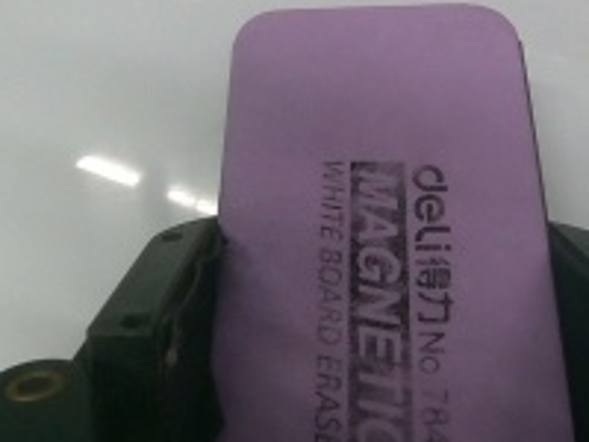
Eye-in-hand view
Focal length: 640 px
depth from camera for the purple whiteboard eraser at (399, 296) 0.083 m.
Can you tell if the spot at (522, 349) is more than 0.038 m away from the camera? yes
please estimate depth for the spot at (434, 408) I'd say 0.077 m.
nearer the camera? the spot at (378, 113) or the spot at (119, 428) The spot at (119, 428) is closest.
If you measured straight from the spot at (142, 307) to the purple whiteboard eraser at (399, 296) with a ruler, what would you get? 0.033 m
